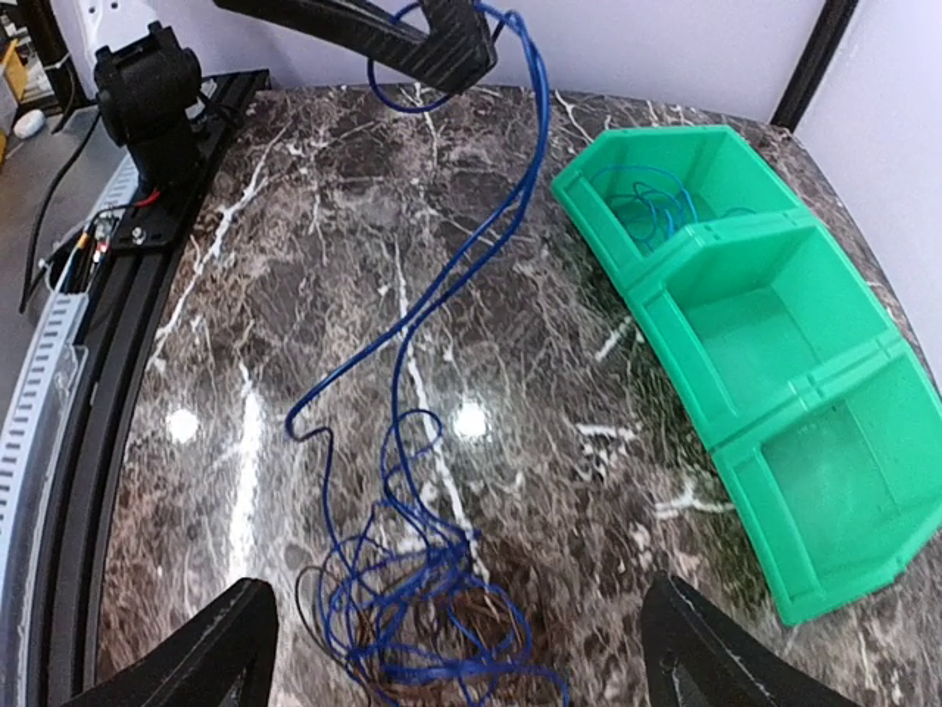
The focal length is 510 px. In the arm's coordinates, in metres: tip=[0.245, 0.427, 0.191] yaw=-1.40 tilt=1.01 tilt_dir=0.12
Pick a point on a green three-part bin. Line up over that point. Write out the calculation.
Green three-part bin: pixel (810, 398)
Going straight down, the gripper lands at: (433, 626)
Offset right in the image ~ 0.208 m
Offset up in the image ~ 0.099 m
Image right, in the arm's axes = (cos(yaw), sin(yaw)) = (cos(-1.40), sin(-1.40)) = (0.170, -0.985)
Image up, in the arm's axes = (-sin(yaw), cos(yaw)) = (0.985, 0.170)
Move = offset right * image right + offset up * image up = 0.208 * (0.170, -0.985) + 0.099 * (0.985, 0.170) = (0.133, -0.188) m
Target = tip + move = (0.245, 0.427) + (0.133, -0.188) = (0.378, 0.239) m
Length of the move = sqrt(0.133**2 + (-0.188)**2) = 0.230 m
Lined up before the move (within 0.02 m)? 0.230 >= 0.02, so no
